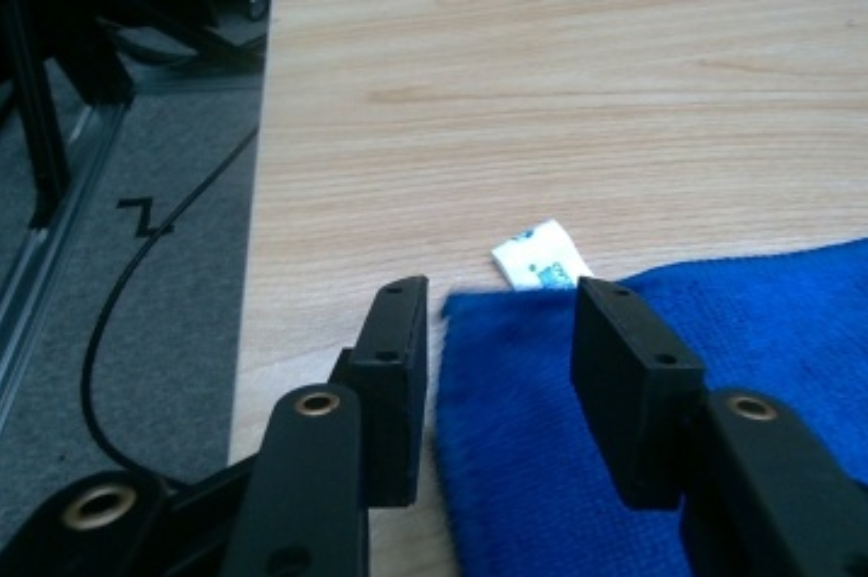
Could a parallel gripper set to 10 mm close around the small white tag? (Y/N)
N.
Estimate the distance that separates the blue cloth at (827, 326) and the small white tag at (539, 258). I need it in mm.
71 mm.
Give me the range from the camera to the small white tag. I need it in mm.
142 mm.
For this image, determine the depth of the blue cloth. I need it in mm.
126 mm.
